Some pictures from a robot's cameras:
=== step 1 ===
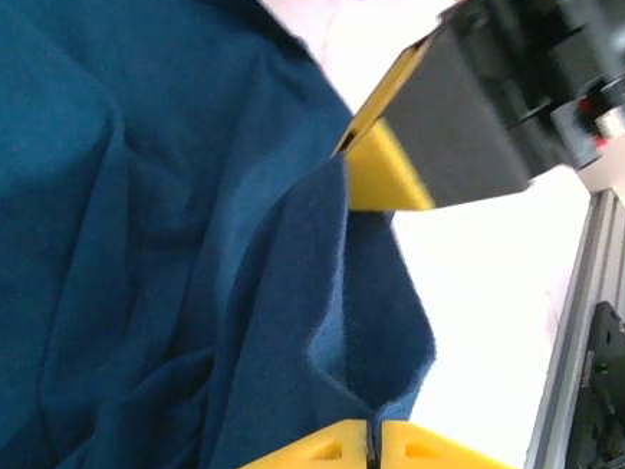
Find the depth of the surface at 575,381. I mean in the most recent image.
Depth: 17.1 in.
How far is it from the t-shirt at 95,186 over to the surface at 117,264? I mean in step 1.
1.2 in
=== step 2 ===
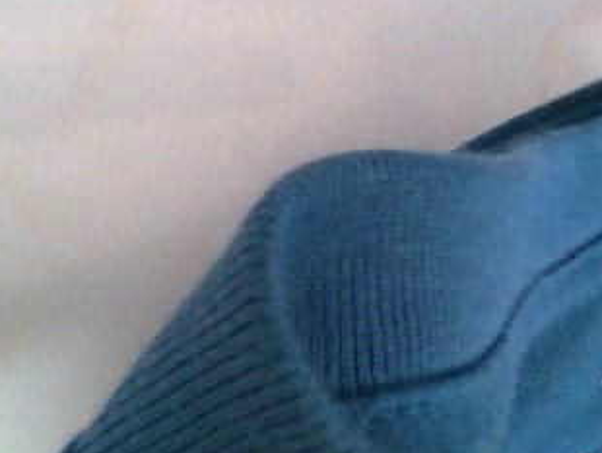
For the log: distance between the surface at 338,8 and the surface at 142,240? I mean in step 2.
approx 2.9 in
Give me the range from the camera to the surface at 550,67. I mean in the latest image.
8.6 in.
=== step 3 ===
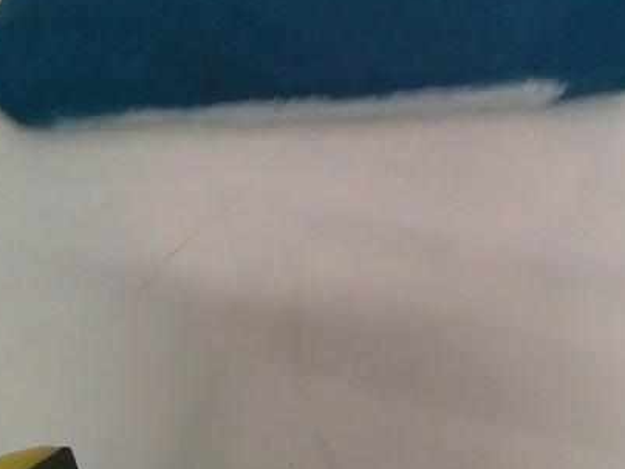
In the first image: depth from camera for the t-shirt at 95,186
Depth: 8.7 in.
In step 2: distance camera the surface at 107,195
Roughly 5.8 in.
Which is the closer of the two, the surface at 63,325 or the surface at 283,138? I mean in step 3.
The surface at 63,325, I think.
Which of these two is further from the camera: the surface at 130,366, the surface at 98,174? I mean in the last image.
The surface at 98,174 lies farther out.
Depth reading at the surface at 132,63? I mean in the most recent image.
It's 8.7 in away.
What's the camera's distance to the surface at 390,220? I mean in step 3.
Looks like 8.1 in.
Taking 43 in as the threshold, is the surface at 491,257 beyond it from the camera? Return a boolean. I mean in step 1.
false
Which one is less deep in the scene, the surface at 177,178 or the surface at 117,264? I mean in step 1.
The surface at 117,264 is closest.
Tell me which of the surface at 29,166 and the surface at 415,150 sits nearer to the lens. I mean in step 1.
Should be the surface at 415,150.
